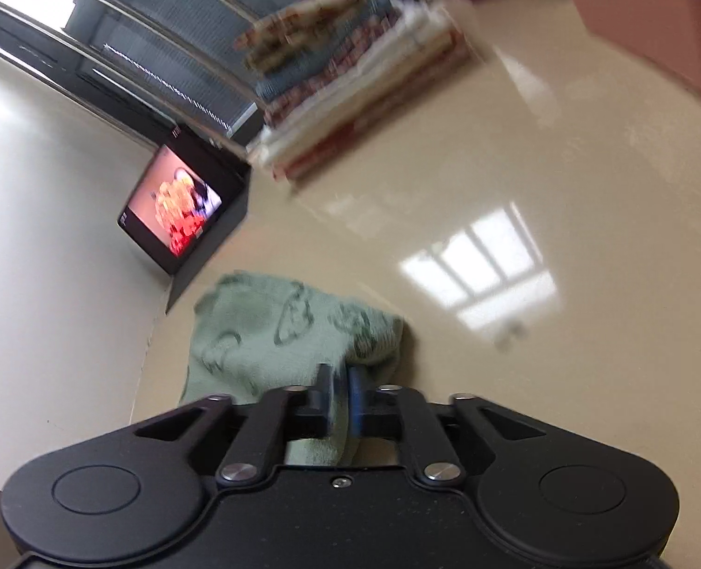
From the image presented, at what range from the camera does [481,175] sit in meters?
0.212

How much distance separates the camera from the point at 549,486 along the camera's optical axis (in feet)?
0.154

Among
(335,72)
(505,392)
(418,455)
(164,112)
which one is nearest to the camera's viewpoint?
(418,455)

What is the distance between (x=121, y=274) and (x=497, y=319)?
2.489 ft

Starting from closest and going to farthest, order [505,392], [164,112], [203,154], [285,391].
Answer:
[285,391], [505,392], [203,154], [164,112]

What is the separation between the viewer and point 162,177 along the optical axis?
0.590m

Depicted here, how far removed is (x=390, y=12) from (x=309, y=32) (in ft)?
0.315

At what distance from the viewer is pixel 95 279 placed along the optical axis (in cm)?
59.2

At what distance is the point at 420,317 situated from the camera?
0.645 feet

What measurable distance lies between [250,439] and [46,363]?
2.197 feet

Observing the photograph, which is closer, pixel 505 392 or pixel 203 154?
pixel 505 392

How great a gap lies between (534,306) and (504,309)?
0.64 inches

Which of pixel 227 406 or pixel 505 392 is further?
pixel 505 392

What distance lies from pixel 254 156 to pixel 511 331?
2.160 feet

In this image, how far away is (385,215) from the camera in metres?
0.266

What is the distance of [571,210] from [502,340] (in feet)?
0.260

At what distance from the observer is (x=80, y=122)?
626 millimetres

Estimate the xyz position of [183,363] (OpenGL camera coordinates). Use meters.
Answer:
(-0.230, -0.110, -0.433)

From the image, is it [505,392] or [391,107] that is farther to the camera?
[391,107]

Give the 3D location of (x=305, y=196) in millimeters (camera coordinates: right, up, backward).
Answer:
(-51, 101, -389)

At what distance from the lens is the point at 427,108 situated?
11.75 inches

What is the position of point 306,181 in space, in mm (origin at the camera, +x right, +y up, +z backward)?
(-54, 126, -409)

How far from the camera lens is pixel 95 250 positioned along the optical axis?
2.007 feet
